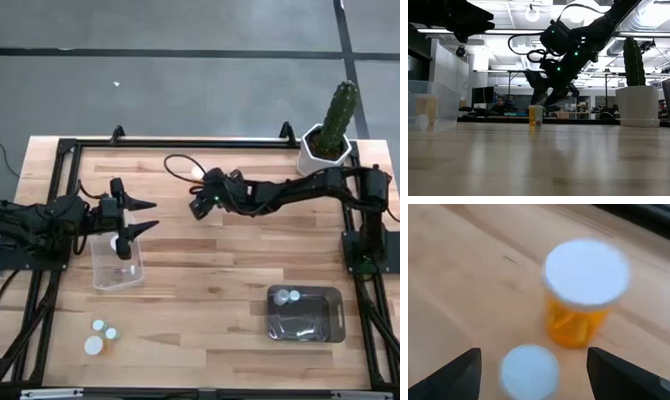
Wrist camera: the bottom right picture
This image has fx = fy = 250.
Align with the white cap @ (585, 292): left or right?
Right.

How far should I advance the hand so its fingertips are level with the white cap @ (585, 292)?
About 0.9 inches.

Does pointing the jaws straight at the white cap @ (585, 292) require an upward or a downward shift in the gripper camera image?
Up.

